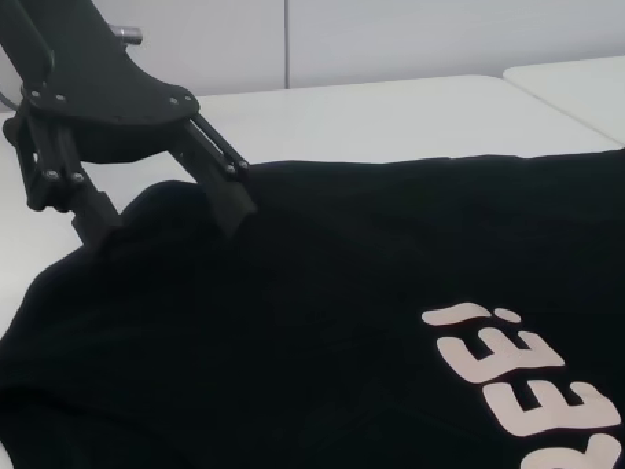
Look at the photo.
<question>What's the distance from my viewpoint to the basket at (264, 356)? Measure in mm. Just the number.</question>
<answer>Not visible</answer>
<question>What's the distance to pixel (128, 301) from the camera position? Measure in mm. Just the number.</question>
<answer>416</answer>
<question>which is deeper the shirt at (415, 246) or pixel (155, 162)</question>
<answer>pixel (155, 162)</answer>
